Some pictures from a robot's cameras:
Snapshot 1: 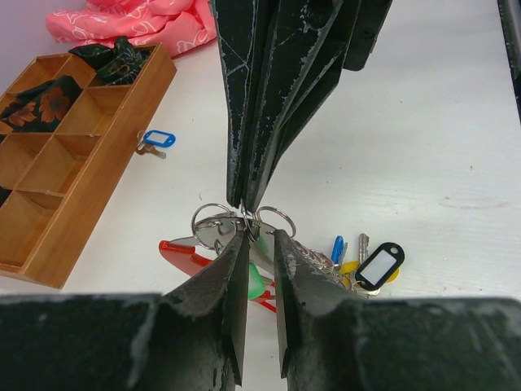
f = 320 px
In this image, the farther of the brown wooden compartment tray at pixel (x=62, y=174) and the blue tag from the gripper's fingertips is the brown wooden compartment tray.
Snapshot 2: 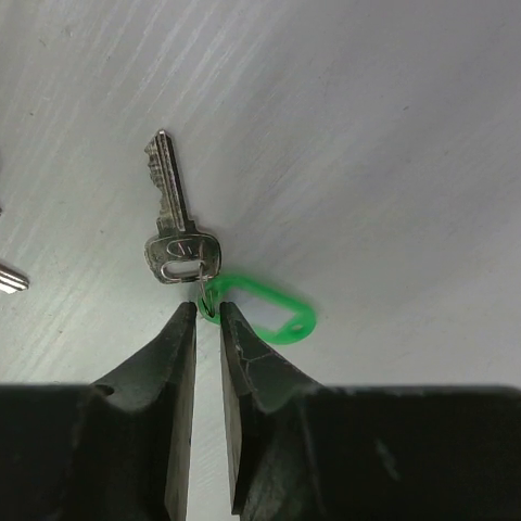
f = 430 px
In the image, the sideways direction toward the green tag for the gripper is right.
